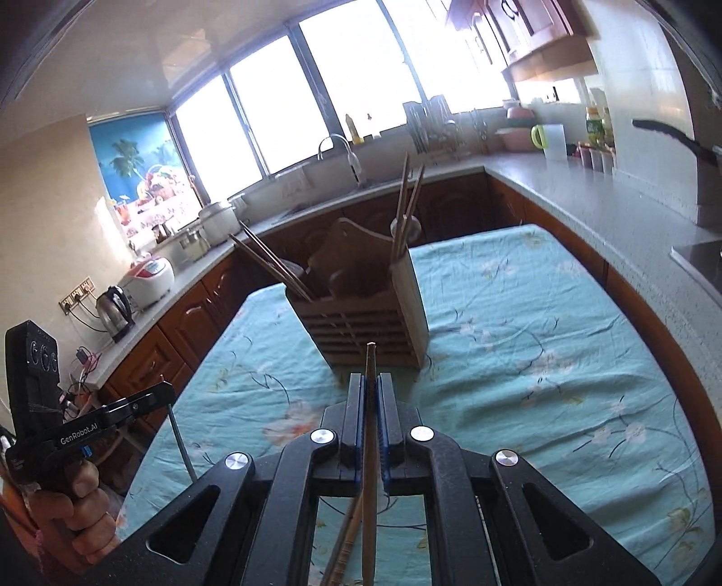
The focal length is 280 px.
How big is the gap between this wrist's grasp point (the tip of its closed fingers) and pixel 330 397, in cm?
24.0

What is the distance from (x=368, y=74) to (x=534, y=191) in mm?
1609

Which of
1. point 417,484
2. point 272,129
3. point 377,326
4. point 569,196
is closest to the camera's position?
point 417,484

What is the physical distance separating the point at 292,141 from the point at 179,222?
110.6cm

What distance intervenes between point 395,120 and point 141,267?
1.788 metres

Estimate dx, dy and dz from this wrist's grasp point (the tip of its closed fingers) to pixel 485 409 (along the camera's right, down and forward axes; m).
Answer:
(0.123, 0.068, 0.129)

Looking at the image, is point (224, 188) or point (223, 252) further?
point (224, 188)

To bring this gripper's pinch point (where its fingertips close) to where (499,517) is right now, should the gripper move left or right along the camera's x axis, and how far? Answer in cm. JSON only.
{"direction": "right", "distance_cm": 2.9}

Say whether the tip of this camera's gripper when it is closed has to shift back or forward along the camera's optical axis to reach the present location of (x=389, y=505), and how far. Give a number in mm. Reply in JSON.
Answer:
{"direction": "forward", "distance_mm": 79}

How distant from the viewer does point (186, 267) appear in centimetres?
156.9

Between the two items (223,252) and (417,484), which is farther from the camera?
(223,252)

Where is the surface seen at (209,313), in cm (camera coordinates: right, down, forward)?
(-80.6, 2.0, 126.3)

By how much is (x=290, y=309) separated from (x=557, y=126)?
122.6 centimetres

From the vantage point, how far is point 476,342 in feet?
1.112

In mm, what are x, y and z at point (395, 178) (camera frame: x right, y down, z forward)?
(151, -696, 1360)

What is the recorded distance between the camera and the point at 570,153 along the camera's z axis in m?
0.874

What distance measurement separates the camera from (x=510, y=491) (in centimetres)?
4.7

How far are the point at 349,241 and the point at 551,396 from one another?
29.3cm

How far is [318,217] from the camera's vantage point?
134.1cm

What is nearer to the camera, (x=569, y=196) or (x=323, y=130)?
(x=569, y=196)

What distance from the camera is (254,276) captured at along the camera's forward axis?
63.16 inches

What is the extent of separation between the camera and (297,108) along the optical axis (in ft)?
5.300

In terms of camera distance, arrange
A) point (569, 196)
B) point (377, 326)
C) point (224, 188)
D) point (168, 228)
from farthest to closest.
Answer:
point (224, 188) → point (168, 228) → point (569, 196) → point (377, 326)

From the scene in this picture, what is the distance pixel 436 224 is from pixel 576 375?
1142 mm

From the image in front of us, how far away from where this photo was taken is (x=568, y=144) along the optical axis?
0.858m

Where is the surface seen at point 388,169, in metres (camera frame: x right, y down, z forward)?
(0.139, -0.884, 1.598)

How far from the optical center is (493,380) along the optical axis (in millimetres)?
283
